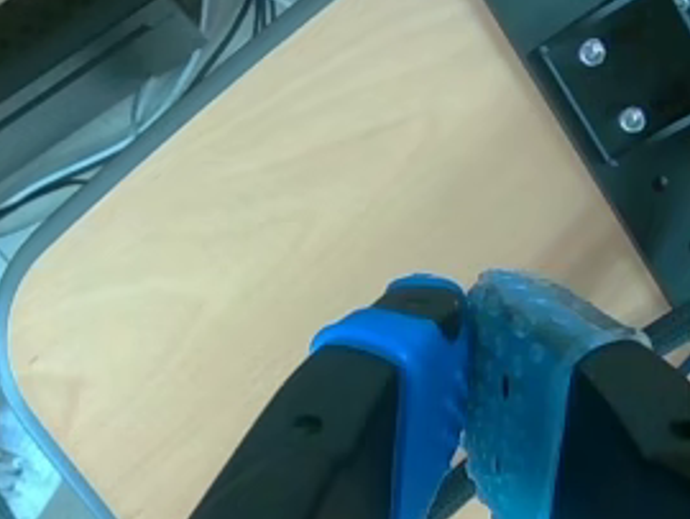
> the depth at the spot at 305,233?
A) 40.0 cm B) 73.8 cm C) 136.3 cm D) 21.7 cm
A
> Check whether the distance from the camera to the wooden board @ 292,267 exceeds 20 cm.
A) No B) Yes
B
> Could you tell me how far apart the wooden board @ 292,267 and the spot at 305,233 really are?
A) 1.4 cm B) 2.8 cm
A
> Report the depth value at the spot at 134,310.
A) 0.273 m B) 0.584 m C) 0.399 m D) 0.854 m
C
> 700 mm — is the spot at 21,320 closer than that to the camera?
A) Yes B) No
A
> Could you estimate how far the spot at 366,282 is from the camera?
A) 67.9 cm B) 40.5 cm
B
